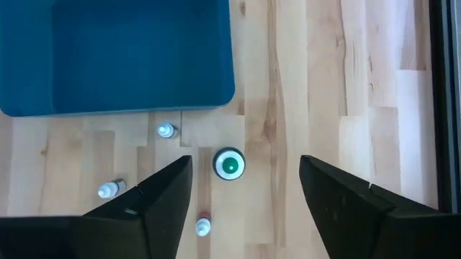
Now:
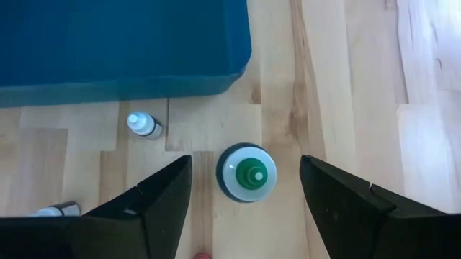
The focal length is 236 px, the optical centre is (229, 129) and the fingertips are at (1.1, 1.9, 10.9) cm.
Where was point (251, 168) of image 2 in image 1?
[229, 163]
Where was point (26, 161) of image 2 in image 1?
[89, 152]
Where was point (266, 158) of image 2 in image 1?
[239, 158]
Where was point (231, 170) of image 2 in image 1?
[220, 163]
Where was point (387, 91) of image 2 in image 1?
[333, 106]
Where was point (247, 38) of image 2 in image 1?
[232, 80]
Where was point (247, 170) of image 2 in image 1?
[227, 164]
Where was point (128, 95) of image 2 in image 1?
[156, 111]
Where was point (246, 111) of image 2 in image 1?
[234, 120]
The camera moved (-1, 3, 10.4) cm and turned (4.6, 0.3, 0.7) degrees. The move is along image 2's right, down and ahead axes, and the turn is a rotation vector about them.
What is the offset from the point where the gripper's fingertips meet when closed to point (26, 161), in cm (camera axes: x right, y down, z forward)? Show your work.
Match in image 1: (89, 152)
Lens distortion: small
Corrected for the turn = (89, 152) rotated by (-4.6, -0.3, -0.7) degrees = (86, 173)
Disparity in x = 86 − 26 = 60 px
Pixels from centre = 86 − 229 = -143 px
Depth = (focal length × move right − pixels from centre × move ahead) / disparity = (236 × (-1) − (-143) × 10.4) / 60 = (-236 − (-1487.2)) / 60 = 1251.2 / 60 = 20.9 cm
Right of the camera ≈ -18.3 cm
Down from the camera ≈ 2.9 cm
Offset = (right, down, depth) − fingertips = (-18.3, 2.9, 20.9) − (1.1, 1.9, 10.9) = (-19.4, 1.0, 10.0) cm
Between the fingers? no
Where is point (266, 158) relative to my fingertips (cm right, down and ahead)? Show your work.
Match in image 1: (239, 158)
Lens distortion: small
Corrected for the turn = (239, 158) rotated by (-4.6, -0.3, -0.7) degrees = (238, 177)
Disparity in x = 238 − 266 = -28 px
Pixels from centre = 238 − 229 = 9 px
Depth = (focal length × move right − pixels from centre × move ahead) / disparity = (236 × (-1) − 9 × 10.4) / (-28) = (-236 − 93.6) / (-28) = -329.6 / (-28) = 11.8 cm
Right of the camera = (x − centre x) × depth / focal length = (266 − 229) × 11.8 / 236 = 1.9 cm
Down from the camera = (y − centre y) × depth / focal length = (158 − 129) × 11.8 / 236 = 1.5 cm
Offset = (right, down, depth) − fingertips = (1.9, 1.5, 11.8) − (1.1, 1.9, 10.9) = (0.8, -0.4, 0.9) cm
Between the fingers? maybe
